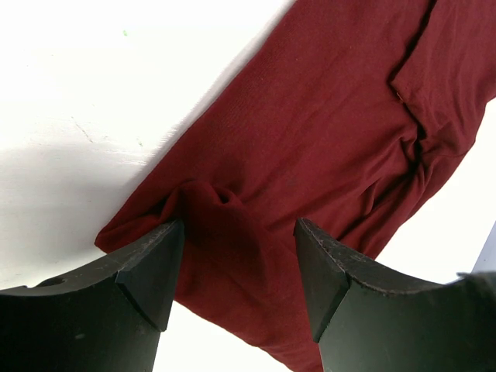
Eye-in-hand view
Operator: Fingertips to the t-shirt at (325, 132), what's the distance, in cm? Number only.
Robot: 8.7
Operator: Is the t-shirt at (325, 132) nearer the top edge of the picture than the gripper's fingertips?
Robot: yes
